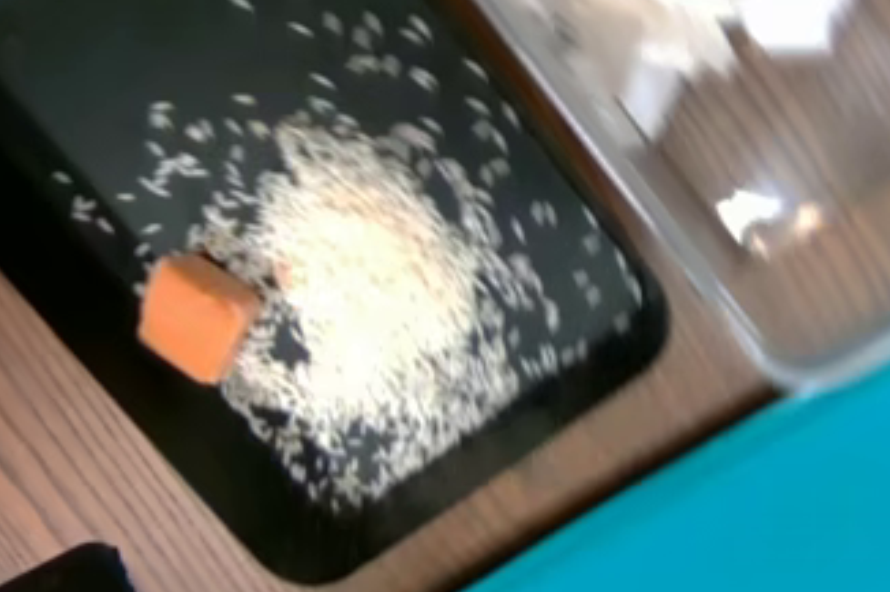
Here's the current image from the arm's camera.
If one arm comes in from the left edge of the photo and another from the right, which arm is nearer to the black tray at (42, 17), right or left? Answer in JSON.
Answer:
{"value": "left"}
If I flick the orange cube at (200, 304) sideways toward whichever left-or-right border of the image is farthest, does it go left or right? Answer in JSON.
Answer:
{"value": "right"}
